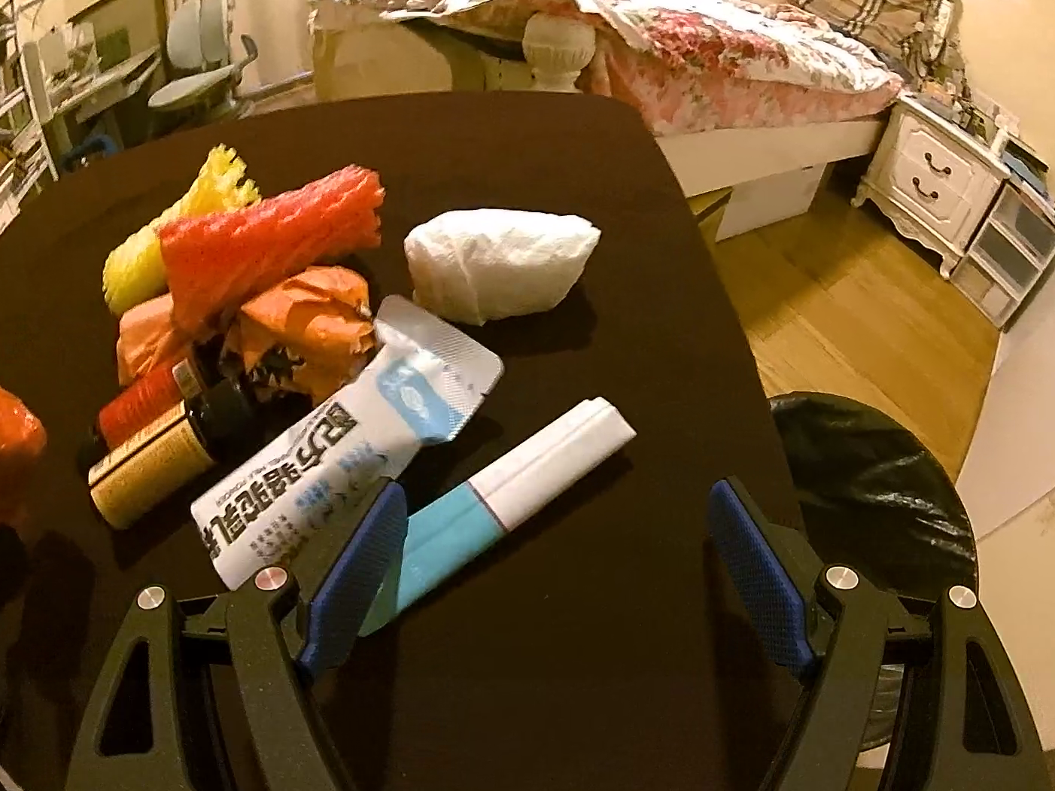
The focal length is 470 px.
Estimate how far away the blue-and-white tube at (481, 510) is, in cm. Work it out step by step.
Actual size ~ 1.7 cm
Opposite edges: (462, 484), (502, 538)
Size in pixels = sqrt((502 - 462)**2 + (538 - 484)**2) = 67 px
Depth = focal length * actual size / size in pixels = 470 * 1.7 / 67 = 11.9 cm
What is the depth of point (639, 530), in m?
0.122
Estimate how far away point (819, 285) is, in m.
1.175
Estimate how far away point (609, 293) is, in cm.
18.1
